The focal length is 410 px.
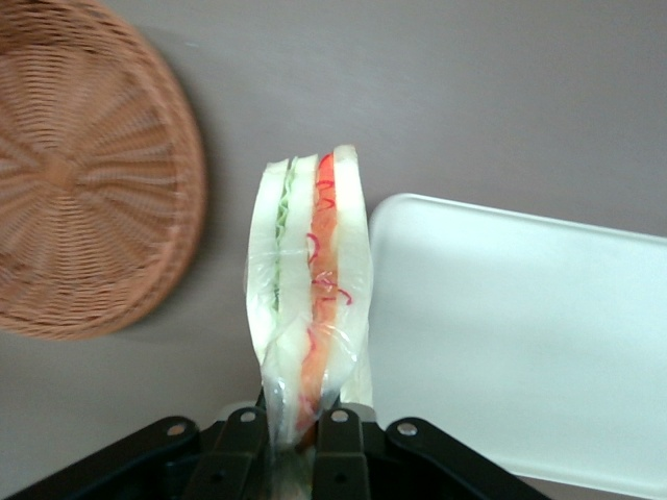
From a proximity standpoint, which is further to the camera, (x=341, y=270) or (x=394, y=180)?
(x=394, y=180)

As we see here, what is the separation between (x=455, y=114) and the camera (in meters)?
0.353

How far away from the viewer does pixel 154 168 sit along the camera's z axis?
14.17 inches

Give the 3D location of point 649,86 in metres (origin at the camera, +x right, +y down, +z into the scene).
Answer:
(0.264, -0.142, 0.339)

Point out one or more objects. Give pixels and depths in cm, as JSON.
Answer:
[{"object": "round reddish-brown wicker basket", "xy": [83, 178], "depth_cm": 36.5}, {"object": "sandwich", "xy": [314, 302], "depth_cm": 14.8}, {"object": "cream tray", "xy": [520, 344], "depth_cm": 39.3}]

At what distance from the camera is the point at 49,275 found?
392mm

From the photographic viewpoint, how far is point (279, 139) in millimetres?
365

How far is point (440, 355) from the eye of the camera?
0.401 m

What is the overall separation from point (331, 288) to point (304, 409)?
4.5 cm

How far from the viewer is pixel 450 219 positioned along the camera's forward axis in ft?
1.215

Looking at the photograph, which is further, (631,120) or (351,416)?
(631,120)

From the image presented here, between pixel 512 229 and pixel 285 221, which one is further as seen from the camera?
pixel 512 229

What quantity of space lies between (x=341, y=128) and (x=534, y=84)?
0.169 m

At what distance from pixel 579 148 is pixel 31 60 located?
482 mm

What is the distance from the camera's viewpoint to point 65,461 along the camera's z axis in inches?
17.95

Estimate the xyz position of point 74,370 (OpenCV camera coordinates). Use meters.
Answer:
(-0.280, 0.123, 0.429)

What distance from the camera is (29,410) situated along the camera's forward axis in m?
0.444

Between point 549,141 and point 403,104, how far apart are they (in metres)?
0.132
